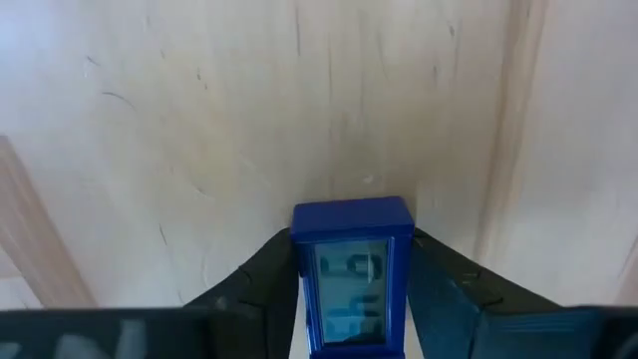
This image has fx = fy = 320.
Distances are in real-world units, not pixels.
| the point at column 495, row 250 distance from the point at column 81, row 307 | 6.0 inches |
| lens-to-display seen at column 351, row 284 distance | 3.8 inches |
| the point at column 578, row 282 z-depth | 4.5 inches |
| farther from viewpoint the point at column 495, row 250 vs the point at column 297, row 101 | the point at column 495, row 250 |
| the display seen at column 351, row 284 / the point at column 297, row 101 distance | 2.2 inches |
